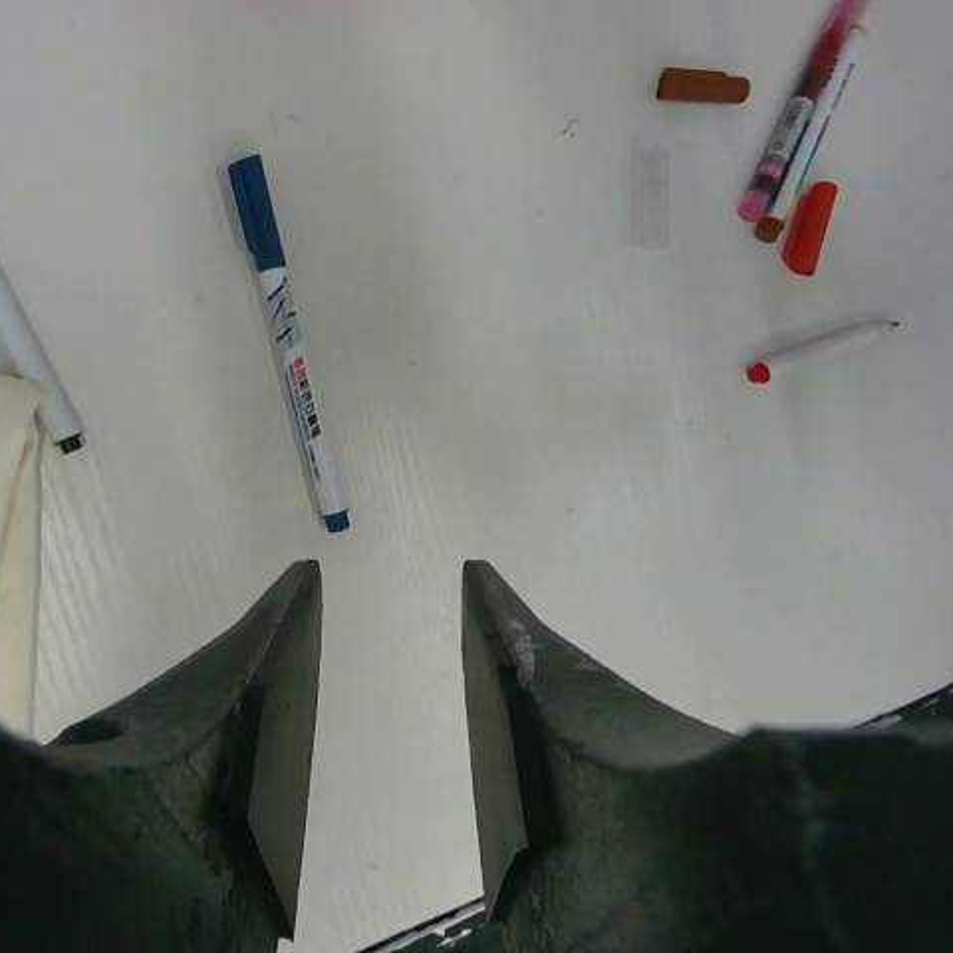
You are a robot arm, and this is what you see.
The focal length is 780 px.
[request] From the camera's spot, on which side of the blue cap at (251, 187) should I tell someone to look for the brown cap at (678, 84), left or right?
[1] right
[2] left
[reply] [1]
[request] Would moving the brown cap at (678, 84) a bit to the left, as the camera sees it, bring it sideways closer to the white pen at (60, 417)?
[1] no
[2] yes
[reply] [2]
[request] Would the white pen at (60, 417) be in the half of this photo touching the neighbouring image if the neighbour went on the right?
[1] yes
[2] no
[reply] [2]
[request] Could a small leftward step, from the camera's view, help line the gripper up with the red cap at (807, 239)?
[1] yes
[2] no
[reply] [2]
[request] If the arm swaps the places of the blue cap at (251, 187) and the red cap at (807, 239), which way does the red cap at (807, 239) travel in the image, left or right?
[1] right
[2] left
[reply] [2]
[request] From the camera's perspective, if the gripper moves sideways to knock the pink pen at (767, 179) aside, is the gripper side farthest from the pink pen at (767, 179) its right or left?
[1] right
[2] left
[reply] [2]
